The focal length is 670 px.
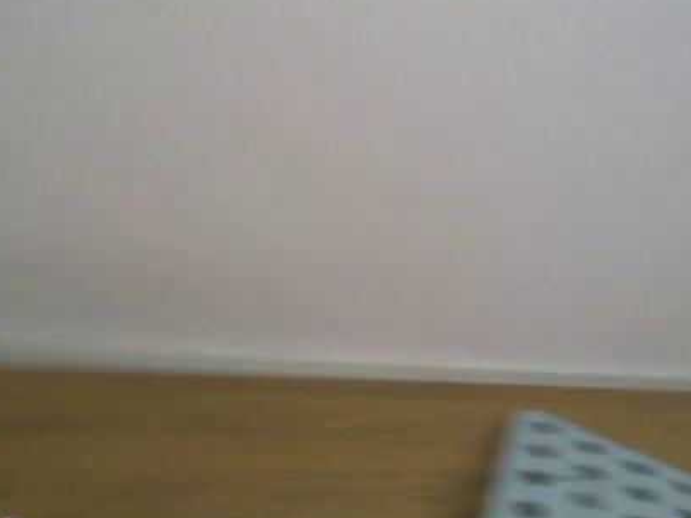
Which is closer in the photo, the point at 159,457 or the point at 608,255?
the point at 159,457

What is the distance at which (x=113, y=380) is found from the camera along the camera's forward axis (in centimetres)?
54.0

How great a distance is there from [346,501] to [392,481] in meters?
0.046

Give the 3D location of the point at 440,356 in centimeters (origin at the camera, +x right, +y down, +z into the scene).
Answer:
(9.3, 9.6, 65.5)

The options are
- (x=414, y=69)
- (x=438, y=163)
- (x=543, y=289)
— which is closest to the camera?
(x=414, y=69)

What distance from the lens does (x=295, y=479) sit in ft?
1.633

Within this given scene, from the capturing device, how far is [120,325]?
571mm

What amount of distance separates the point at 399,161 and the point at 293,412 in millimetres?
221

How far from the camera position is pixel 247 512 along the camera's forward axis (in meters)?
0.465

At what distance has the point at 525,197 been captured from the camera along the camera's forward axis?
0.562m

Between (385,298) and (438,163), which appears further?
(385,298)

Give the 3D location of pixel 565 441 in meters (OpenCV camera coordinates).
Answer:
(0.192, 0.159, 0.573)

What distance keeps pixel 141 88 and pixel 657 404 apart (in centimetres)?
56.2

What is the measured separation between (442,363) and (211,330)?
229 millimetres

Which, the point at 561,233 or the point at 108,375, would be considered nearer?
the point at 108,375

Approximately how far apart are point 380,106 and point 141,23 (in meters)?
0.170

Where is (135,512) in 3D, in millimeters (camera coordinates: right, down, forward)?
(-145, 174, 446)

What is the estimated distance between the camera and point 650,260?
626 millimetres

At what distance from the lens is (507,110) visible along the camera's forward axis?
51.4 centimetres

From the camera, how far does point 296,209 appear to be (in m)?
0.534

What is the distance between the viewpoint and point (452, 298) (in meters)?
0.614

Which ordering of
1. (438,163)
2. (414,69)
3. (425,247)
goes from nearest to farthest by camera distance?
1. (414,69)
2. (438,163)
3. (425,247)

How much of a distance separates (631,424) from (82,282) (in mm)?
516
